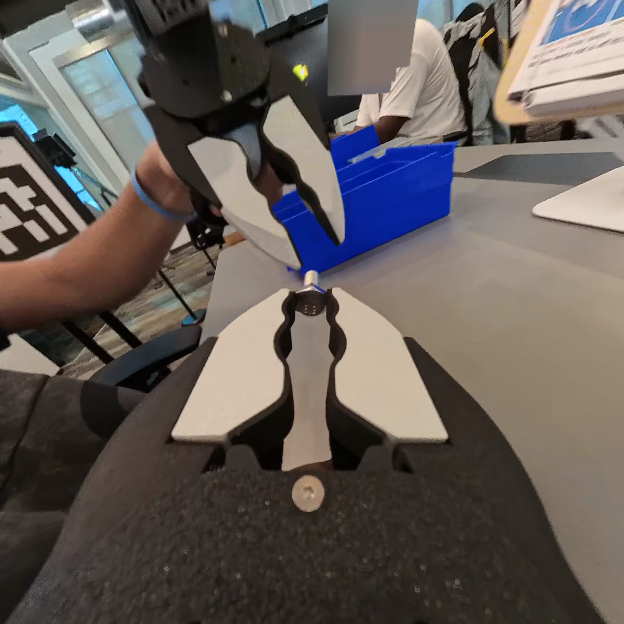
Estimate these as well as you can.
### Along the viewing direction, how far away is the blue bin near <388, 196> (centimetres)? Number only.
38.6

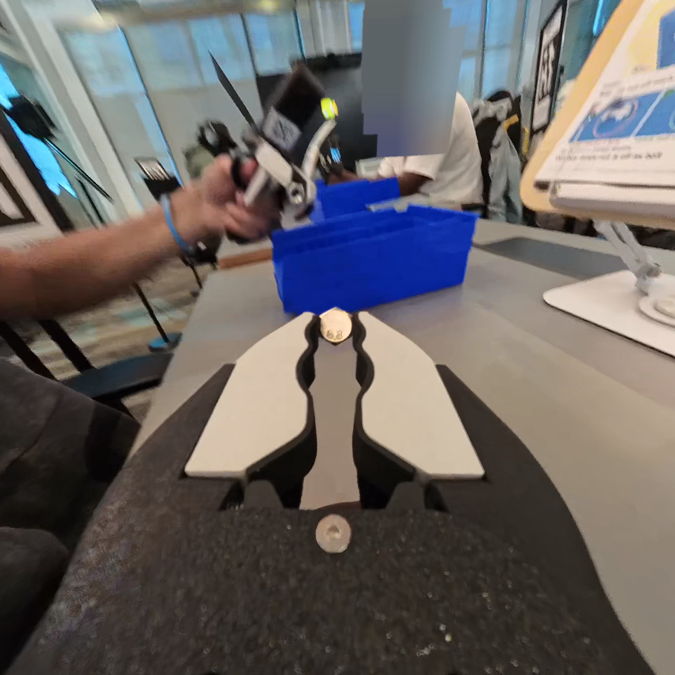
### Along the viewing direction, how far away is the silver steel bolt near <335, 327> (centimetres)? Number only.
13.6

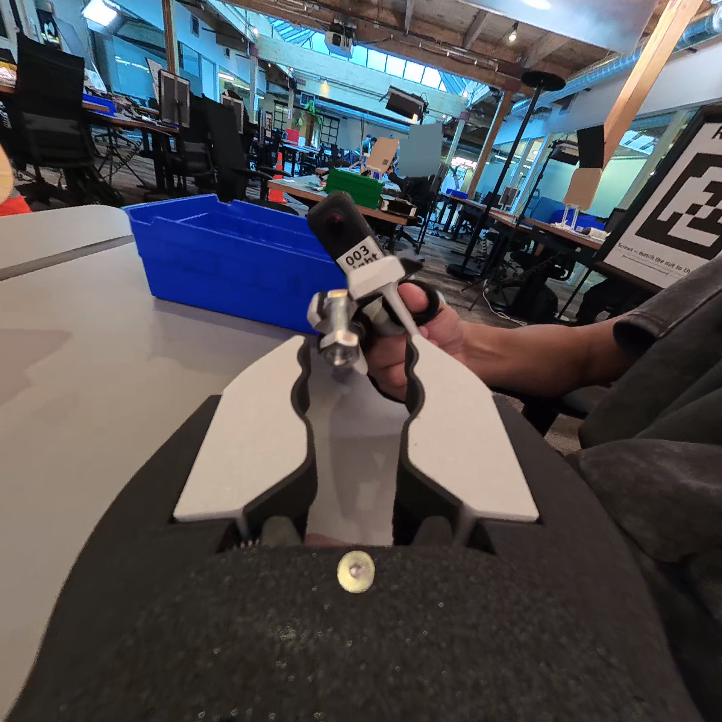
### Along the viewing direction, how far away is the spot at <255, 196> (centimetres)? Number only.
493.0

